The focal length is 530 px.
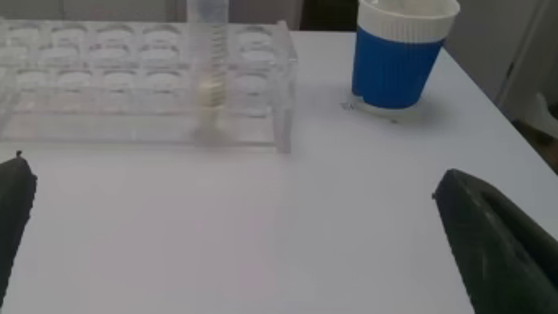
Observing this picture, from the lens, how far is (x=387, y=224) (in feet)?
1.195

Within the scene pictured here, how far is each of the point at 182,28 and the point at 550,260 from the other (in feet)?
1.220

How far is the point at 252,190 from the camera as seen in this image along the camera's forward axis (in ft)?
1.239

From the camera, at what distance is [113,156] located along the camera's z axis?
0.394m

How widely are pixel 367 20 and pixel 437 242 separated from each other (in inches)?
7.46

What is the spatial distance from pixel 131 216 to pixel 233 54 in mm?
152

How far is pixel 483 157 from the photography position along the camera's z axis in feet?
1.463

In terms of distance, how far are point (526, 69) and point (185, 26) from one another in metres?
1.518

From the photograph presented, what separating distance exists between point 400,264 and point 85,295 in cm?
18.9

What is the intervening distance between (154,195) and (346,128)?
179mm

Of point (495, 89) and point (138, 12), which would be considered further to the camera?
point (495, 89)

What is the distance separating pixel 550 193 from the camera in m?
0.414

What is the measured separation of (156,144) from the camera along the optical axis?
0.412 m

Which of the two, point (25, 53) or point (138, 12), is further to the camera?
point (138, 12)

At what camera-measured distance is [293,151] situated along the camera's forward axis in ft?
1.396

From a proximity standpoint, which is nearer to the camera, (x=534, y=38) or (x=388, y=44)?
(x=388, y=44)

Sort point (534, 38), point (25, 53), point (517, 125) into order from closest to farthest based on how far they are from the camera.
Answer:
point (25, 53), point (534, 38), point (517, 125)

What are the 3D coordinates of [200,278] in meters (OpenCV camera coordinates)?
(-0.046, 0.071, 0.304)

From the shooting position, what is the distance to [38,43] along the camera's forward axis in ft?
1.312

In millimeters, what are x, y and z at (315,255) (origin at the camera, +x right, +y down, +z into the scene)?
(21, 61, 332)

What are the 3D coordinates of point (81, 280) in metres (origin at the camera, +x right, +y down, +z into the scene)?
(-0.114, 0.071, 0.290)

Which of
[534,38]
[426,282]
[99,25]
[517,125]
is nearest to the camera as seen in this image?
[426,282]

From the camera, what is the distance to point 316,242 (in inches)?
13.46
